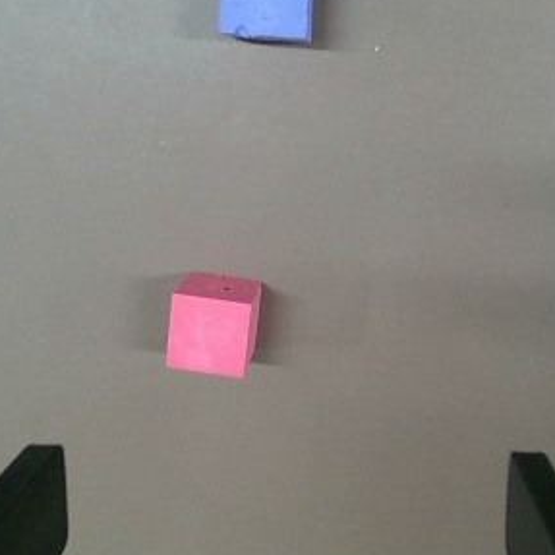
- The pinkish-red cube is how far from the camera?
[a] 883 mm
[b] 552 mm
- [b] 552 mm
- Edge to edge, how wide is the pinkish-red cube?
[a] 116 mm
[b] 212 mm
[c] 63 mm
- [c] 63 mm
